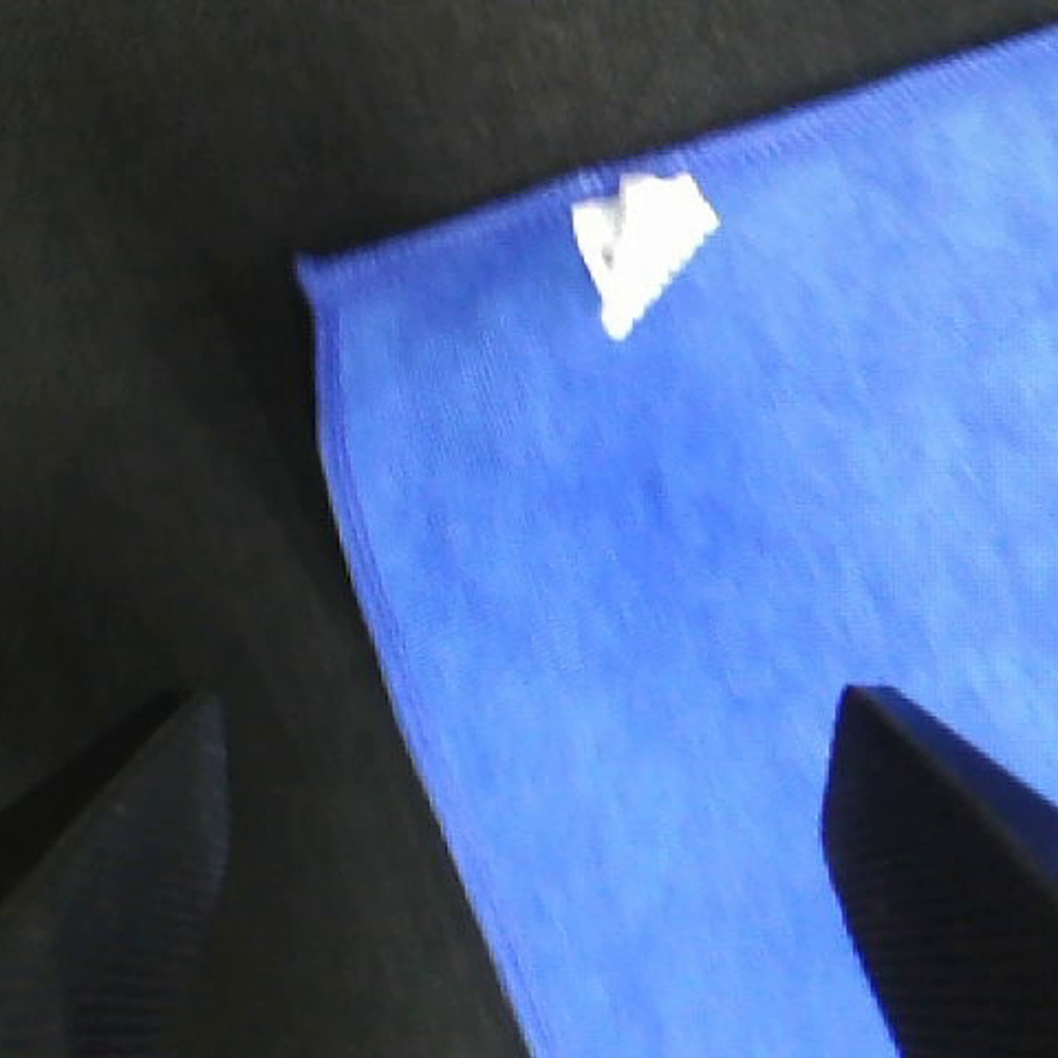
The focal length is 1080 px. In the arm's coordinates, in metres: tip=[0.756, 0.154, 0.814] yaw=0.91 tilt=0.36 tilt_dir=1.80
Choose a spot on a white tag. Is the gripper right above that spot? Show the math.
White tag: pixel (635, 236)
Going straight down, the gripper lands at: (420, 623)
Error right in the picture ≈ 0.039 m
Error up in the picture ≈ 0.070 m
Picture right, in the arm's axes = (cos(yaw), sin(yaw)) = (cos(0.91), sin(0.91)) = (0.614, 0.790)
Picture up, in the arm's axes = (-sin(yaw), cos(yaw)) = (-0.790, 0.614)
Move = error right · picture right + error up · picture up = 0.039 · (0.614, 0.790) + 0.070 · (-0.790, 0.614) = (-0.031, 0.074) m
Target = tip + move = (0.756, 0.154) + (-0.031, 0.074) = (0.725, 0.228) m
Distance to move = √((-0.031)² + 0.074²) = 0.080 m
Lined up (within 0.02 m)? 0.080 ≥ 0.02, so no
